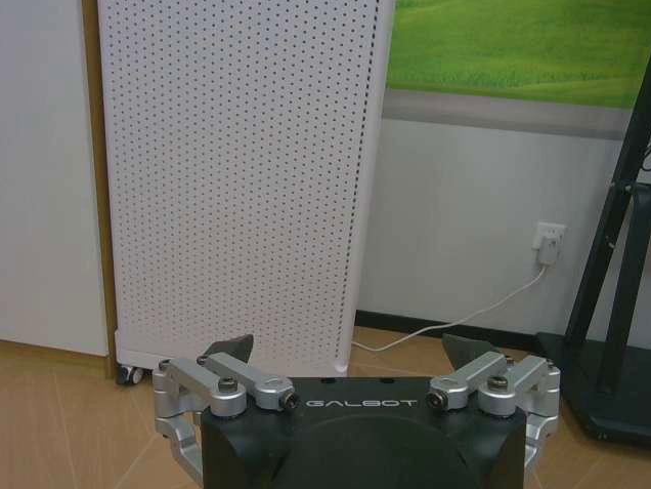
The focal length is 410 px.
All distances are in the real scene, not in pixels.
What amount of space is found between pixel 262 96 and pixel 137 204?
35.2 cm

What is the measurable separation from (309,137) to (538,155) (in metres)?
0.766

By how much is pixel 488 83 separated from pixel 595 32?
28.5 centimetres

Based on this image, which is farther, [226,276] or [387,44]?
[226,276]

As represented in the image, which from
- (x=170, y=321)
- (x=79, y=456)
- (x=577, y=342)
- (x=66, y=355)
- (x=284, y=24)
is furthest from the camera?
(x=577, y=342)

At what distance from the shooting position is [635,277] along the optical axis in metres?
0.946

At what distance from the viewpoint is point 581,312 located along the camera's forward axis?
3.751 feet

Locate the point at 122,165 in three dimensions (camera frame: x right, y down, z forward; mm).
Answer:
(-419, -163, 831)

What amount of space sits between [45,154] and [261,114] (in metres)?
0.473

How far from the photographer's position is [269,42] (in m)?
0.722

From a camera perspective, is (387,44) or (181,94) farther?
(181,94)

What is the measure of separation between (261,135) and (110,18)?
0.354 m

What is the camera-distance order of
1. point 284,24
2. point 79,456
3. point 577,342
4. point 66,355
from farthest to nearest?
point 577,342 > point 66,355 > point 79,456 > point 284,24

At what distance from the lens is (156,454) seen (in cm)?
78.9

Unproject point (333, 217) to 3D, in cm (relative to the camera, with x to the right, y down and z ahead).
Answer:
(1.5, -5.2, 79.3)

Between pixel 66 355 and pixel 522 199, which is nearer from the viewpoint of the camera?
pixel 66 355

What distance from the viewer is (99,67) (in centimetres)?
79.4

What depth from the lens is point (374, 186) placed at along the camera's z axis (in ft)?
4.073

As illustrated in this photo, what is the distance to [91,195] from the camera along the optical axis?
0.852 metres

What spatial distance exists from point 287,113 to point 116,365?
0.733 meters

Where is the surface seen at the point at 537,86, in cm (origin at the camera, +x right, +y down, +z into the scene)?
(59.1, -43.9, 111.2)

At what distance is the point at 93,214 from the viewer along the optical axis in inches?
33.99

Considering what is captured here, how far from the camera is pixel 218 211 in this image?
82.5 centimetres
